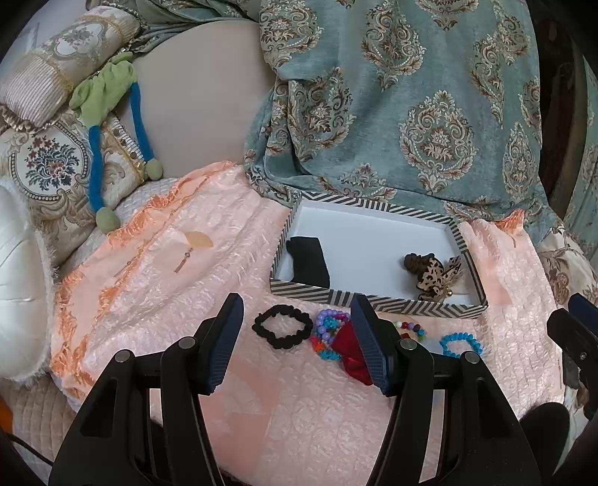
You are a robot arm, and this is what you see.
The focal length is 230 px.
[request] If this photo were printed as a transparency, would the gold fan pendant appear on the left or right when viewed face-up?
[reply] left
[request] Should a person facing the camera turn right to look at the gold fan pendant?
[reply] yes
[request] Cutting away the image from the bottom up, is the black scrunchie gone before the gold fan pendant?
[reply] yes
